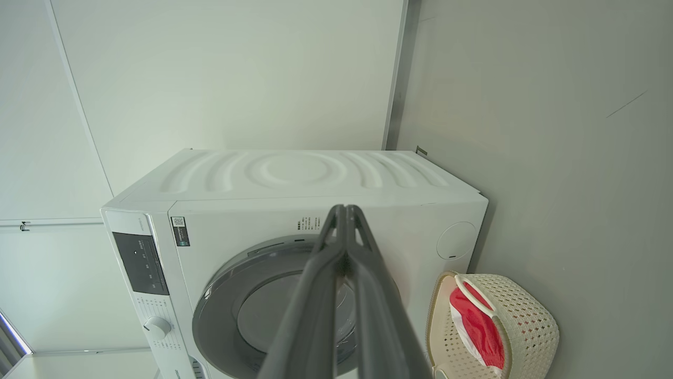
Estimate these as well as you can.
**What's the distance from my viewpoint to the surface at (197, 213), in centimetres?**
Approximately 39.3 cm

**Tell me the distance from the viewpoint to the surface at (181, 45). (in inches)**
Approximately 28.1 in

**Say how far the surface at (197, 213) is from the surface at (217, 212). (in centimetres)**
Approximately 2.9 cm

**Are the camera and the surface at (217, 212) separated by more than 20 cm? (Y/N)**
Y

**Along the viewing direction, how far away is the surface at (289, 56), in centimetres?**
Approximately 74.7 cm

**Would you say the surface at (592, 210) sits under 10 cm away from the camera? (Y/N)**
N

